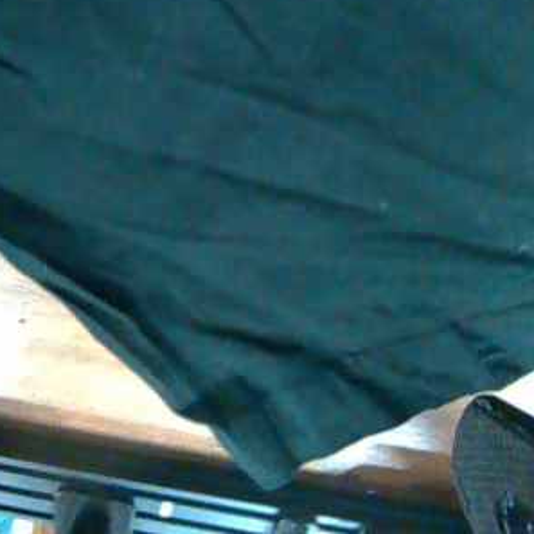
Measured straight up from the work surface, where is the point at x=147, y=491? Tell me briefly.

Its height is 0.019 m.

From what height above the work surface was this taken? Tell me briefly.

The camera is at 0.218 m.

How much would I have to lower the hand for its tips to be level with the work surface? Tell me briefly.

The tips are 0.153 m up.

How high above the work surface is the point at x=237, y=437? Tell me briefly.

It's 0.029 m up.

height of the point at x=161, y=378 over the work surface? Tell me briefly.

It's 0.021 m up.

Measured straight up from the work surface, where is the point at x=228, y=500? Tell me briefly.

Its height is 0.018 m.

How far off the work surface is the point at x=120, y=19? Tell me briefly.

Its height is 0.000 m.

